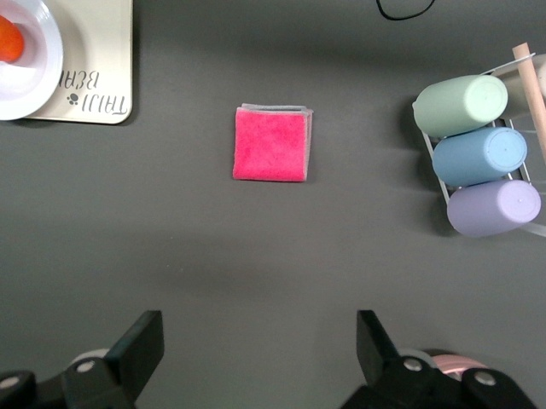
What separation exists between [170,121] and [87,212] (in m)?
0.22

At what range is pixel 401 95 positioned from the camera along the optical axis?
20.59 inches

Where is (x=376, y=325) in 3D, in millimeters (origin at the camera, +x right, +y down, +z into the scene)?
(41, 49, 133)

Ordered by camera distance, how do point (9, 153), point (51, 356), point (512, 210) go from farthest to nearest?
1. point (51, 356)
2. point (9, 153)
3. point (512, 210)

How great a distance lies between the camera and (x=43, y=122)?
1.864 feet

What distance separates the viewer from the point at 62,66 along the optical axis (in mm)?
551

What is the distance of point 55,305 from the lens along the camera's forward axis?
613 mm

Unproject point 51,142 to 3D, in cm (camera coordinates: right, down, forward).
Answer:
(-39.2, -11.1, 57.2)

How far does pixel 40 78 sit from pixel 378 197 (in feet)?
1.98

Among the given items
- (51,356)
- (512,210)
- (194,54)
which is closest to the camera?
(512,210)

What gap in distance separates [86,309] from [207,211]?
0.988 feet

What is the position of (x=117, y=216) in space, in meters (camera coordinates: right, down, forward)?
(-0.280, 0.018, 0.582)

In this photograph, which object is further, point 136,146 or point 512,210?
point 136,146

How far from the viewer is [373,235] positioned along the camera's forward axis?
0.56m

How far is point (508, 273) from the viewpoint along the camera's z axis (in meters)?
0.55

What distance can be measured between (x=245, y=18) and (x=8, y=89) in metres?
0.42

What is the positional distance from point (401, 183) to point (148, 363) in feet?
1.62

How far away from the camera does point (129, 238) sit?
0.59 m

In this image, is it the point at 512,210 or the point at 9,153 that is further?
the point at 9,153

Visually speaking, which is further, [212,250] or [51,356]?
[51,356]

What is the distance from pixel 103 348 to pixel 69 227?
9.34 inches

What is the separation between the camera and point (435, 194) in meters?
0.54

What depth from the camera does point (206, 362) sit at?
0.61 m
